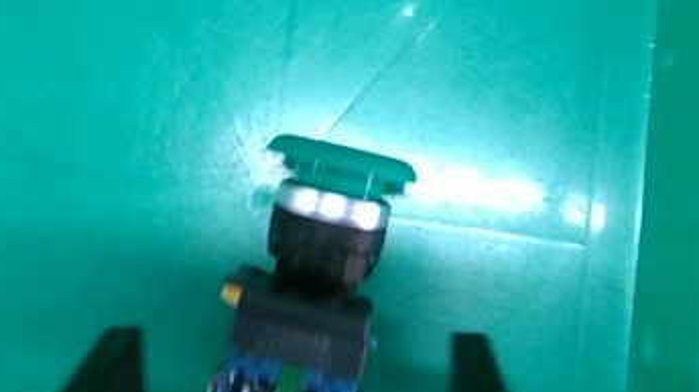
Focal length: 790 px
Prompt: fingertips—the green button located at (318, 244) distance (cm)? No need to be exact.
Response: 4 centimeters.

